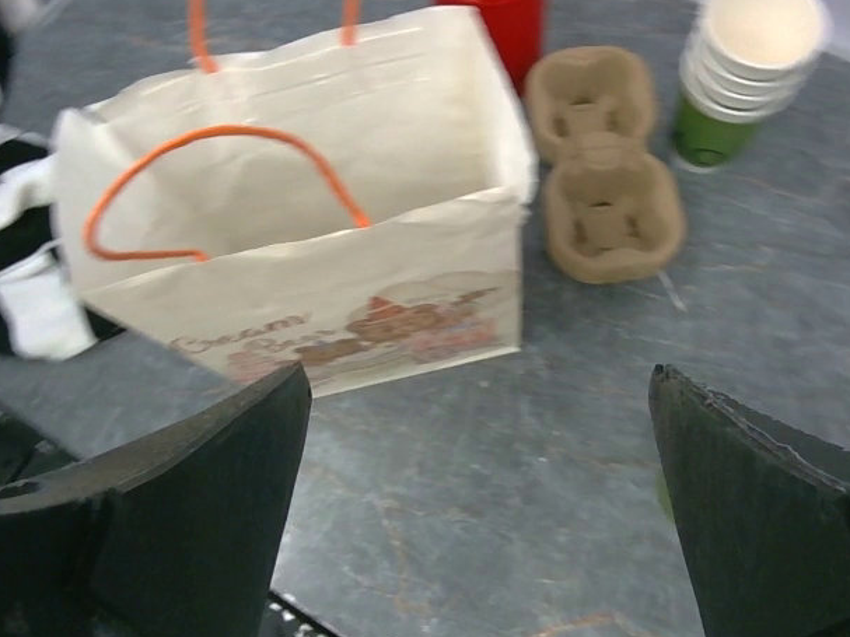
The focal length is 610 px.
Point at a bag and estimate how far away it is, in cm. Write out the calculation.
Pixel: (324, 254)
Edge pixels: (51, 183), (534, 183)
Size in the image = 534 - 51 = 483 px
True size ≈ 23.5 cm
Depth = focal length * true size / size in the image = 610 * 23.5 / 483 = 29.7 cm
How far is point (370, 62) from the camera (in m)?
0.333
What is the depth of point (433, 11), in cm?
31.1
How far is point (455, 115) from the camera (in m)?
0.369
